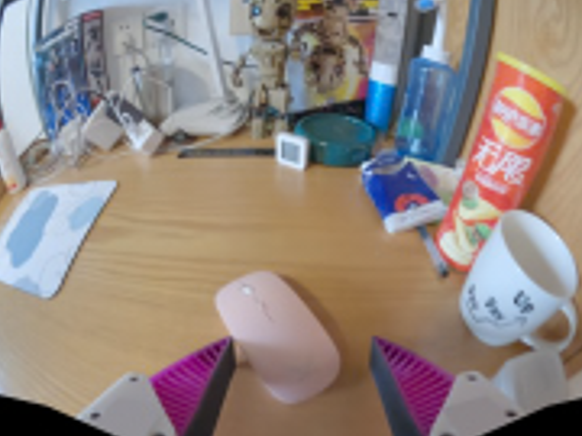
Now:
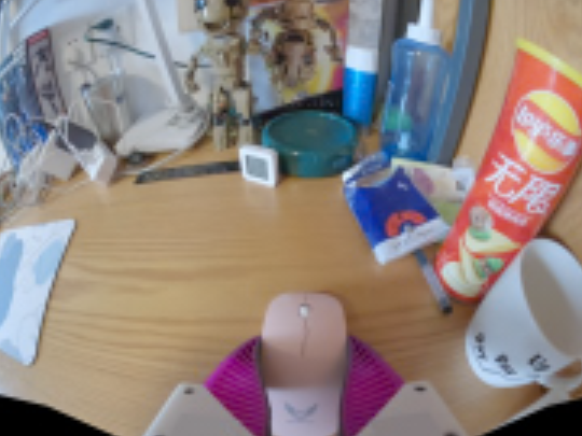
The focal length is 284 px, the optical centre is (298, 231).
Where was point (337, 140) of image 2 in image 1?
[358, 138]
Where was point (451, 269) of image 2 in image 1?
[447, 238]
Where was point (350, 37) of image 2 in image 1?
[376, 54]
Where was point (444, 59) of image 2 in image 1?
[452, 77]
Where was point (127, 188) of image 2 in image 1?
[170, 161]
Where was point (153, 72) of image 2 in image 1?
[200, 66]
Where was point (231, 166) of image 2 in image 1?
[266, 151]
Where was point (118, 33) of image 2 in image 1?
[171, 27]
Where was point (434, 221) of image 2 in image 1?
[436, 202]
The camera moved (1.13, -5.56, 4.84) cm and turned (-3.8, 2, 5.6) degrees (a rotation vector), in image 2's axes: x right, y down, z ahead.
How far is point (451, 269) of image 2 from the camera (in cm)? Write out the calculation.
In image 1: (447, 238)
Lens distortion: too large to triangulate
Depth by eye: about 21.0 cm
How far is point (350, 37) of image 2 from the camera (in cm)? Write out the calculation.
In image 1: (376, 54)
Lens distortion: too large to triangulate
Depth by eye: about 32.5 cm
